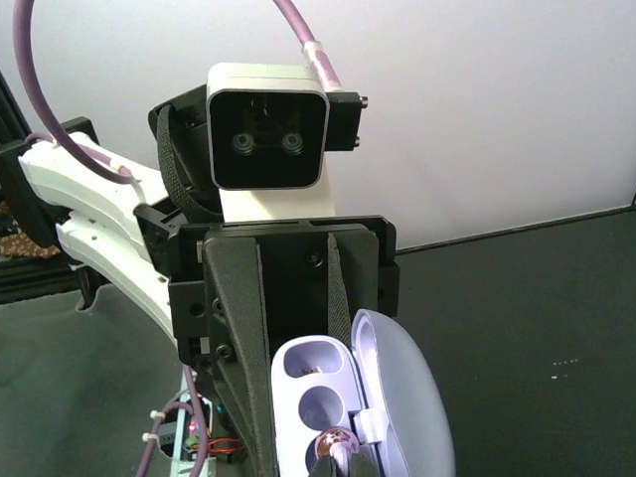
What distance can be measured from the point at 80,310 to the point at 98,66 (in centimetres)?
36.4

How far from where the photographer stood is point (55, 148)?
395mm

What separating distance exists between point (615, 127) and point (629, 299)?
0.33 m

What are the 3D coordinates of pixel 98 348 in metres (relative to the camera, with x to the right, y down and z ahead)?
(-0.304, 0.153, 0.605)

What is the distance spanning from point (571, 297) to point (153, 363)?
579mm

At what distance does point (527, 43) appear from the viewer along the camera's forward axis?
0.62 meters

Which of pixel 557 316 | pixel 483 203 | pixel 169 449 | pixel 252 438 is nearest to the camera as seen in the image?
pixel 252 438

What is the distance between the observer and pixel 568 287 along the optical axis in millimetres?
603

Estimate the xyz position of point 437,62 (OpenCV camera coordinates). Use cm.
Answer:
(17.5, -25.7, 62.0)

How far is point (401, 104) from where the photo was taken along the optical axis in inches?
25.48

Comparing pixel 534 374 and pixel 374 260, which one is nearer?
pixel 374 260

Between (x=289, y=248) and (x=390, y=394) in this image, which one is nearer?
(x=390, y=394)

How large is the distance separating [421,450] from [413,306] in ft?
1.67

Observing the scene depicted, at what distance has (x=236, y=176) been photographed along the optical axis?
0.17 meters

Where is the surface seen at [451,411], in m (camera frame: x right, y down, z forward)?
(0.148, 0.192, 0.469)

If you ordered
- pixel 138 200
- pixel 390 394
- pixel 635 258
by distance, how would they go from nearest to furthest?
pixel 390 394, pixel 138 200, pixel 635 258

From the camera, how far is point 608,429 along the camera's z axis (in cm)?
43.1

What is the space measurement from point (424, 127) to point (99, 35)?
18.35 inches

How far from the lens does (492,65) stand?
63.4cm

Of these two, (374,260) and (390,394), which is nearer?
(390,394)

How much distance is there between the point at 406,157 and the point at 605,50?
34.5cm

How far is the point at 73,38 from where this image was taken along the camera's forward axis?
1.762ft

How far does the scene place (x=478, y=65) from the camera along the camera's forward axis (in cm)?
63.1
